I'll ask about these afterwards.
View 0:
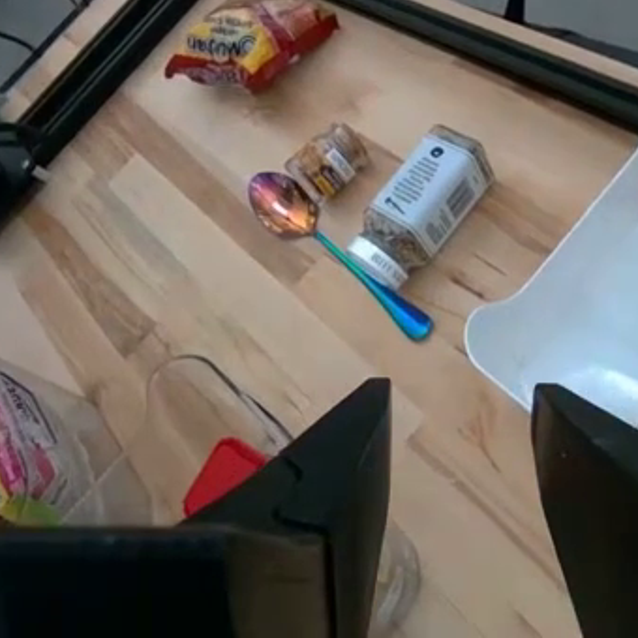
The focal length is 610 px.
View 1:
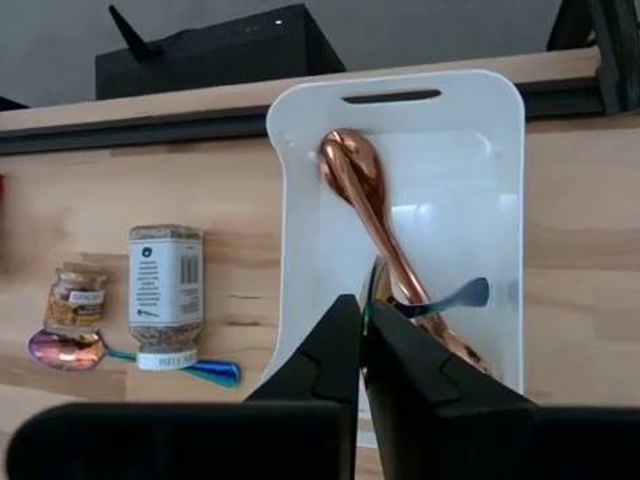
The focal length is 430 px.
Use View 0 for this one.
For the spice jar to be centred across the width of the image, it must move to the left.
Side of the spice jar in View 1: left.
